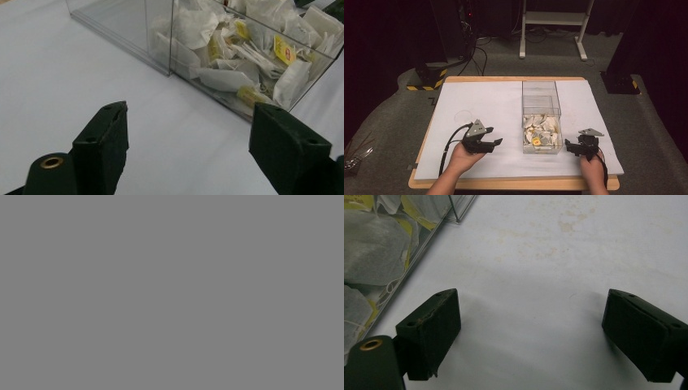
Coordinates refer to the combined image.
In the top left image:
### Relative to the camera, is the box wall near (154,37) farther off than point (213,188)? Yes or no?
yes

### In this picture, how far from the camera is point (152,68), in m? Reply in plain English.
The z-distance from the camera to point (152,68) is 0.273 meters.

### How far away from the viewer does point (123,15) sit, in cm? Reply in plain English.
The z-distance from the camera to point (123,15) is 25.3 centimeters.

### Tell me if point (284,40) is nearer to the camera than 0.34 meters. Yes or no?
yes

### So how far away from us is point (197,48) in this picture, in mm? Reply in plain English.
Seen from the camera, point (197,48) lies at a depth of 223 millimeters.

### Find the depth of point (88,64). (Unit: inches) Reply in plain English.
Measured from the camera, point (88,64) is 10.7 inches away.

